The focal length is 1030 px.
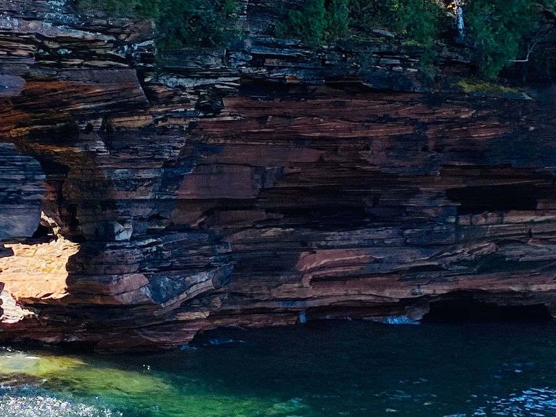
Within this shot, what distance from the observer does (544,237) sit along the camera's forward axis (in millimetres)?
26432

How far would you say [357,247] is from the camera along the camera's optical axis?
82.3 feet

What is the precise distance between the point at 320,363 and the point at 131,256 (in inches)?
173

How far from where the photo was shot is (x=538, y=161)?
2572 cm

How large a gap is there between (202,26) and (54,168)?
14.1ft

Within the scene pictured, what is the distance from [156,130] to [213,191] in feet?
8.61

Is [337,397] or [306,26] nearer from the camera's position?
[337,397]

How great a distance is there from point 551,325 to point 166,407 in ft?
39.7

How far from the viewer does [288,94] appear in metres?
23.1

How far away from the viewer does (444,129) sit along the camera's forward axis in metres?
25.1

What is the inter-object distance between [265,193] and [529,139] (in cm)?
672

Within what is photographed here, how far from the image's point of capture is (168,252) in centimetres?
2198

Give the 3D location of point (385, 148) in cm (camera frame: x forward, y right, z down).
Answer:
(2459, 254, -144)

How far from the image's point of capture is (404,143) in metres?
24.7

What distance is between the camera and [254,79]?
22160mm

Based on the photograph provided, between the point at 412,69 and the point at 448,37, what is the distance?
203cm

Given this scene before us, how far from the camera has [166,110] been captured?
21.0 meters

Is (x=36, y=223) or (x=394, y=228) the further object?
(x=394, y=228)

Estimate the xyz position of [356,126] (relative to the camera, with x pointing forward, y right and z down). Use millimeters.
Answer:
(24203, 1835, -1919)

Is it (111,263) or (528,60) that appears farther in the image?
(528,60)

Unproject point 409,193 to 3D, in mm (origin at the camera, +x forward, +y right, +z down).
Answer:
(25435, 3211, -393)
